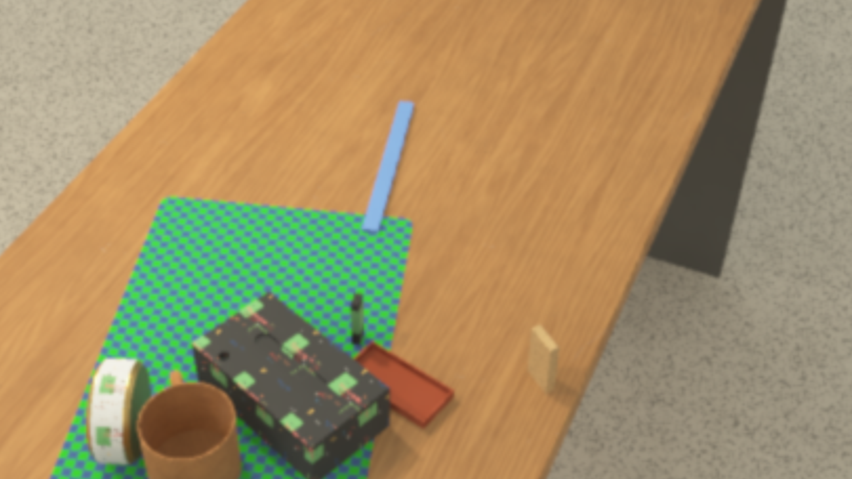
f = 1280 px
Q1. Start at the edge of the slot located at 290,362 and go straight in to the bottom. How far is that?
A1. about 3 millimetres

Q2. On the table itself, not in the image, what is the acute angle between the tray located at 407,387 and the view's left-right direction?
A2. about 37 degrees

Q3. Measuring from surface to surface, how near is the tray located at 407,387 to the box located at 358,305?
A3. about 10 millimetres

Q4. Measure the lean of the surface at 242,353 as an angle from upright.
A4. about 89 degrees

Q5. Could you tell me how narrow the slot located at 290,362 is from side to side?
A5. about 16 millimetres

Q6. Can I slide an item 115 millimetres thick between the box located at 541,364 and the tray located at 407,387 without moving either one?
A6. no

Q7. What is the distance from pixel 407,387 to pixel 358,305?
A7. about 84 millimetres

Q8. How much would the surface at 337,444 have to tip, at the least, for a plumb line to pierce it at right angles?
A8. about 89 degrees

